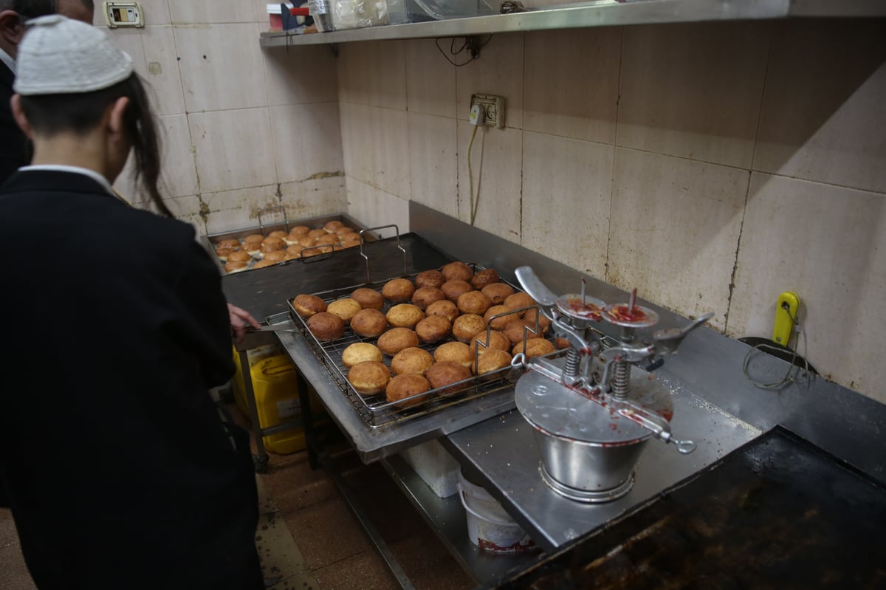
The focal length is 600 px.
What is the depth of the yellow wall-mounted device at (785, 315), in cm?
127.6
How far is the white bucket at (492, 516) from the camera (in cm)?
148.4
